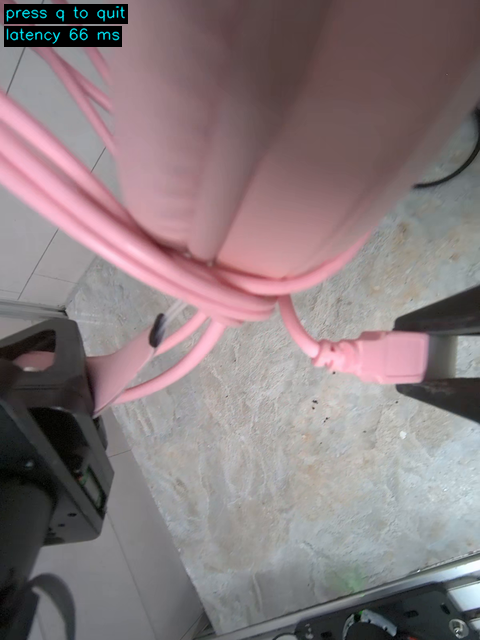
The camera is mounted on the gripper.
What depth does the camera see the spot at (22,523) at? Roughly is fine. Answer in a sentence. Looking through the camera, the spot at (22,523) is about 8 cm away.
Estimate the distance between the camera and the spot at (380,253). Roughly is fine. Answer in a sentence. The camera sees the spot at (380,253) at a depth of 33 cm.
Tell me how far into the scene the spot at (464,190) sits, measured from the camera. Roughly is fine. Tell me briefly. The spot at (464,190) is at a depth of 29 cm.
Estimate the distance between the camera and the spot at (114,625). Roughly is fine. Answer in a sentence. The distance from the camera to the spot at (114,625) comes out to 36 cm.
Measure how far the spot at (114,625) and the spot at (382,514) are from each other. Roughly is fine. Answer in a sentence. distance from the spot at (114,625) to the spot at (382,514) is roughly 42 cm
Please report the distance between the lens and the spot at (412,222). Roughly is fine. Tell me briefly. The spot at (412,222) sits 32 cm from the camera.
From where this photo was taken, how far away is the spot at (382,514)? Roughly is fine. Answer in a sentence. Along the camera's viewing axis, the spot at (382,514) is 28 cm out.
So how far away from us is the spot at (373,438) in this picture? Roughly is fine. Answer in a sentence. The range from the camera to the spot at (373,438) is 30 cm.
